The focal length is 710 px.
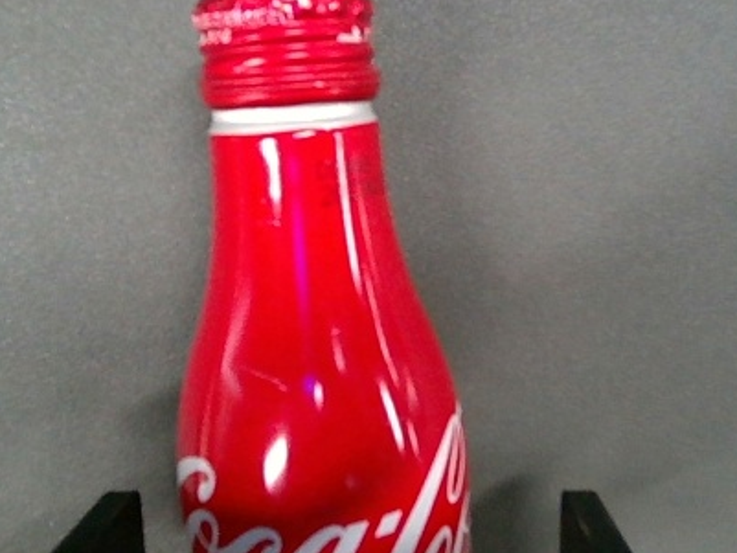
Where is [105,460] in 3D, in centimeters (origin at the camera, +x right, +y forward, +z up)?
(-5.6, 15.2, -3.9)

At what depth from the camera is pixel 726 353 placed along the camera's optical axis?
0.522ft

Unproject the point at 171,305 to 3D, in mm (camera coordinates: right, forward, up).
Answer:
(-40, 146, -6)

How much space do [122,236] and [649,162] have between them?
0.358ft

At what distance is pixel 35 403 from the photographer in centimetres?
14.8

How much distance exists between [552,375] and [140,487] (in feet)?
0.305

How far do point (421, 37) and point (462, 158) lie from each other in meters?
0.025

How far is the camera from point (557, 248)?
15.0 centimetres

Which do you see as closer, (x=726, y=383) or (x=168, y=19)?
(x=168, y=19)

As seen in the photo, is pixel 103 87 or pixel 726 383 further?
pixel 726 383

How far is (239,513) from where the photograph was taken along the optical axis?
0.374 feet

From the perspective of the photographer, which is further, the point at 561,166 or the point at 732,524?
the point at 732,524

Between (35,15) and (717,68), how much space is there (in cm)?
13.4

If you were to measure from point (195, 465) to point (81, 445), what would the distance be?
0.150 ft

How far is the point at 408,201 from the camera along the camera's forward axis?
14.4 cm

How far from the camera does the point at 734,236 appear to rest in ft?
0.499

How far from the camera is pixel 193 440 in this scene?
4.67 inches

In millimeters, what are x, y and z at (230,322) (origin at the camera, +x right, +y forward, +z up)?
(-22, 115, -7)

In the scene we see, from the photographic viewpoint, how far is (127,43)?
13.2 centimetres

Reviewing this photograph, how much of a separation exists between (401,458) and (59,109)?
0.090 metres

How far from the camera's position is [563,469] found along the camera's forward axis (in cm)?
16.2
